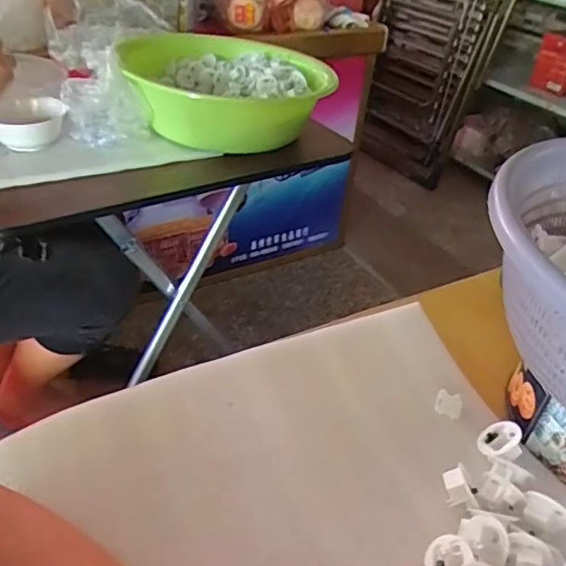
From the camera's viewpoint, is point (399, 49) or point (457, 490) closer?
point (457, 490)

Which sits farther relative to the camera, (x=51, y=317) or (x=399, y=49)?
(x=399, y=49)

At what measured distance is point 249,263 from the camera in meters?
1.76

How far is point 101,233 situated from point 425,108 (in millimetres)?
1601

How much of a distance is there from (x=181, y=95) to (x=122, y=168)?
13.9 centimetres

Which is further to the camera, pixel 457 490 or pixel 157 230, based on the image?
pixel 157 230

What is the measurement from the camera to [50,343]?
37.40 inches

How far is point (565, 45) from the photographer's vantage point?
6.742 feet

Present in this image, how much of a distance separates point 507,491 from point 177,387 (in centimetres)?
23.8

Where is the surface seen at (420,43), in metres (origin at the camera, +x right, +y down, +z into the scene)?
(0.561, -0.979, 2.315)

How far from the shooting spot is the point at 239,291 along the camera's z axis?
178.2cm

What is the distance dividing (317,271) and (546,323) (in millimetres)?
1549

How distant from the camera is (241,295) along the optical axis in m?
1.78

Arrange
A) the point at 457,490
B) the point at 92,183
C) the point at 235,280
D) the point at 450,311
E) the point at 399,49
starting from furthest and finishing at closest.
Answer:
the point at 399,49
the point at 235,280
the point at 92,183
the point at 450,311
the point at 457,490

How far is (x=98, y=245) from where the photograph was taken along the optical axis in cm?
91.8

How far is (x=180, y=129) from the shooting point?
844 mm

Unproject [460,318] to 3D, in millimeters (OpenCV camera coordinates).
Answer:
(186, 37, 592)

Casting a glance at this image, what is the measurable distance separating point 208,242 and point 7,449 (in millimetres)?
577

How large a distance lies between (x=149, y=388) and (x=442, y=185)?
209.6 centimetres

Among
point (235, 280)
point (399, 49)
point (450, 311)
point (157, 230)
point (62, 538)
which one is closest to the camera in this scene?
point (62, 538)

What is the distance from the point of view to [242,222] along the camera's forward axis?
1.65m

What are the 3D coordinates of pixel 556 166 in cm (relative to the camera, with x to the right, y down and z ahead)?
(21.1, -9.0, 43.8)

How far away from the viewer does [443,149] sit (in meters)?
2.24
